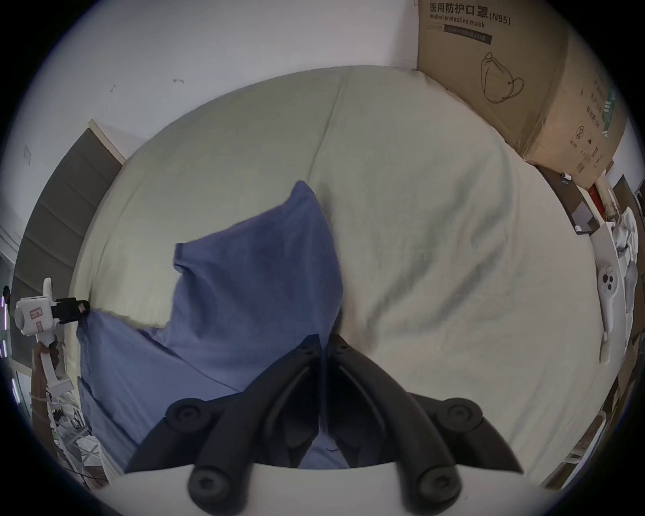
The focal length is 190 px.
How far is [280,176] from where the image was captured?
20.9 centimetres

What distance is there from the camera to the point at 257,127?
0.278m

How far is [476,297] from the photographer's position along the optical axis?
0.128 m

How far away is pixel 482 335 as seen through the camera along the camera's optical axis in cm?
11.5

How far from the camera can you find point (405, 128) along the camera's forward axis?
225 millimetres

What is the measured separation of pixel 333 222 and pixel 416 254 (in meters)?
0.079

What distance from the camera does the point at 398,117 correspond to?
0.788 feet

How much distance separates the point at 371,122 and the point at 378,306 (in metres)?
0.266

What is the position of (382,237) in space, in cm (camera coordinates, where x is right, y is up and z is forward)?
(5.3, 1.9, 16.1)

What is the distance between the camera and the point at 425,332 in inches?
4.96

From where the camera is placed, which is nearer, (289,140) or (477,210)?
(477,210)

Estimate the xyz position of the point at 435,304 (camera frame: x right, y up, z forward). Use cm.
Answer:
(9.0, -3.7, 13.2)

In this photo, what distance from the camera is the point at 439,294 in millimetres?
135

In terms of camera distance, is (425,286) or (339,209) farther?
(339,209)

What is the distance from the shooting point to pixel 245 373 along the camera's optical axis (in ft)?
0.422

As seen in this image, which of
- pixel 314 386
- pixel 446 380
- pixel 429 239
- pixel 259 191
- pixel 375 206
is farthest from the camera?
pixel 259 191

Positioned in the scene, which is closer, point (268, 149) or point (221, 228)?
point (221, 228)

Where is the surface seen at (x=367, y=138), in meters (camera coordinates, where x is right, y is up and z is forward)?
(0.061, 0.162, 0.220)

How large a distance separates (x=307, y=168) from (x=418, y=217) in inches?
5.32

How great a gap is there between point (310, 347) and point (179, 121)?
89.6cm

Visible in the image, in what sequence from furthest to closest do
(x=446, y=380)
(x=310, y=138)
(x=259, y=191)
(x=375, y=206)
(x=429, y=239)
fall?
(x=310, y=138) > (x=259, y=191) > (x=375, y=206) > (x=429, y=239) > (x=446, y=380)

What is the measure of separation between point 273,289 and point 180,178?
0.964 feet

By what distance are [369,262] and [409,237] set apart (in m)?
0.044
